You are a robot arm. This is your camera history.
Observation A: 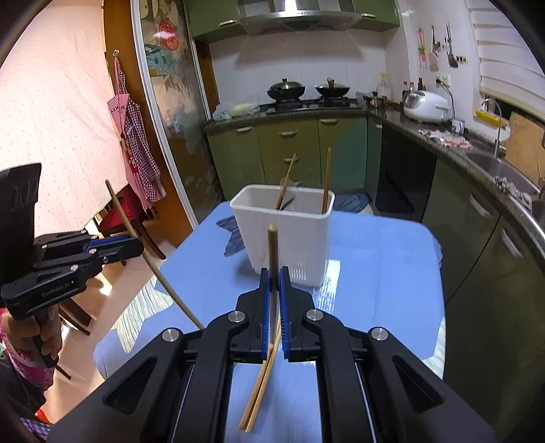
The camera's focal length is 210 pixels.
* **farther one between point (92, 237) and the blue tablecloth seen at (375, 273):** The blue tablecloth seen at (375, 273).
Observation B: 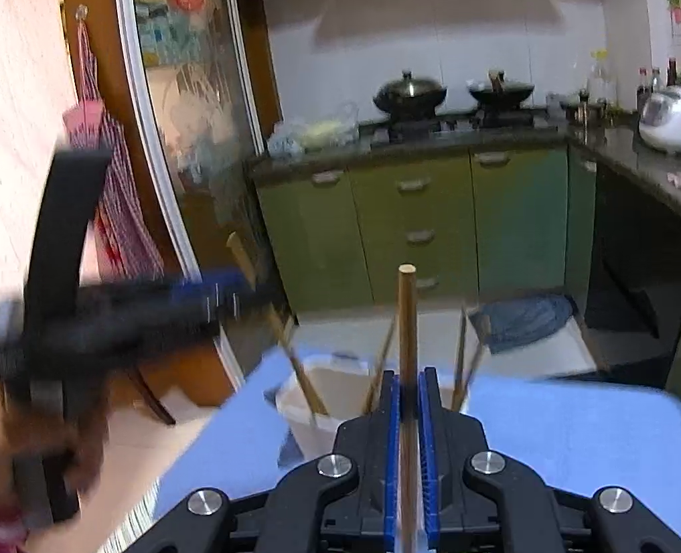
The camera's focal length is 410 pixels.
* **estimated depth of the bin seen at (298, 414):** 0.300 meters.
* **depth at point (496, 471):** 0.074 meters.
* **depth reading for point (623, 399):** 0.392 meters.
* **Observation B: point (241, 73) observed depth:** 1.657 meters.
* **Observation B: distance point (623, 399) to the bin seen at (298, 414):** 0.381 meters.
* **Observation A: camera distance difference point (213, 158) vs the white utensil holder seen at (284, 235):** 1.369 meters.
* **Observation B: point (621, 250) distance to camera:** 1.039 meters.
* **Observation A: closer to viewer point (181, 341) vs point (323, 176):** Point (181, 341).
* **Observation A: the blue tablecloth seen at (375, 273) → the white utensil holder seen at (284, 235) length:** 0.196 meters.
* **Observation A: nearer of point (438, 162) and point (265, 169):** Point (438, 162).
